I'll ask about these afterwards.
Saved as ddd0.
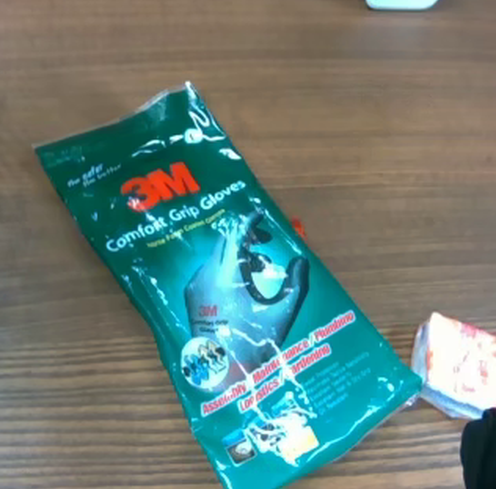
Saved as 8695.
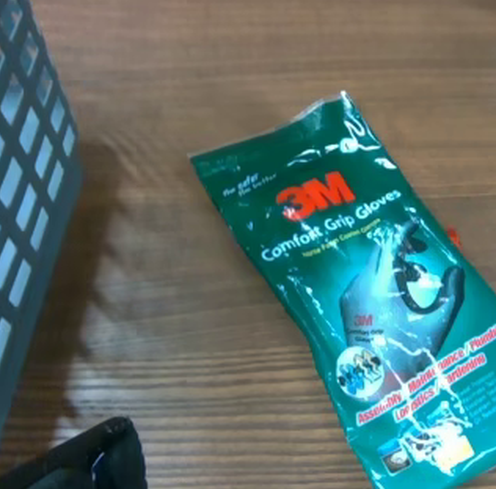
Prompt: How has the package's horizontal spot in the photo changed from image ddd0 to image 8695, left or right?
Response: Right

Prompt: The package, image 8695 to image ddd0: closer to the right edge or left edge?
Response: Left edge

